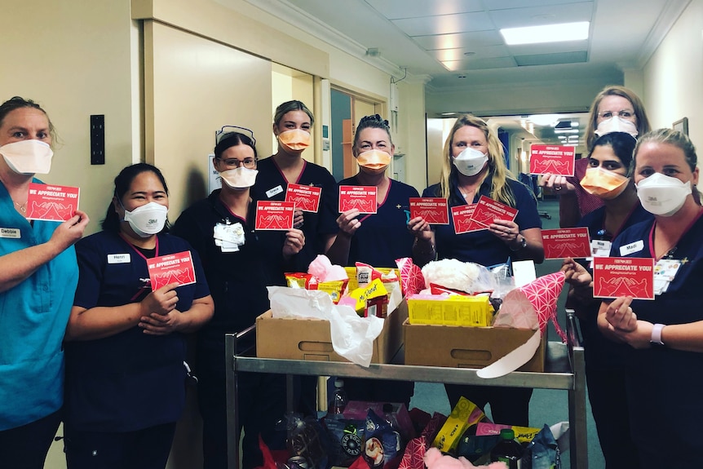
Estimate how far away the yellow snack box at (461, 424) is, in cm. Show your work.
Edges: (474, 403), (442, 451)
Physical size ≈ 17.8 cm
Apparent size = √((474 - 442)² + (451 - 403)²) = 58 px
Focal length ≈ 600 px
Depth = focal length · physical size / apparent size = 600 · 17.8 / 58 = 184.1 cm
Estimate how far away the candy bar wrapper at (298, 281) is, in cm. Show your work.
Edges: (285, 279), (315, 281)
Physical size ≈ 9.2 cm
Apparent size = √((315 - 285)² + (281 - 279)²) = 30 px
Depth = focal length · physical size / apparent size = 600 · 9.2 / 30 = 184.0 cm
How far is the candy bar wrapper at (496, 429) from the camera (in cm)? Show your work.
Edges: (476, 429), (534, 435)
Physical size ≈ 17.6 cm
Apparent size = √((534 - 476)² + (435 - 429)²) = 58 px
Depth = focal length · physical size / apparent size = 600 · 17.6 / 58 = 182.1 cm
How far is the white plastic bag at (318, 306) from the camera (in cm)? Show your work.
Edges: (267, 288), (376, 338)
Physical size ≈ 31.5 cm
Apparent size = √((376 - 267)² + (338 - 288)²) = 120 px
Depth = focal length · physical size / apparent size = 600 · 31.5 / 120 = 157.5 cm
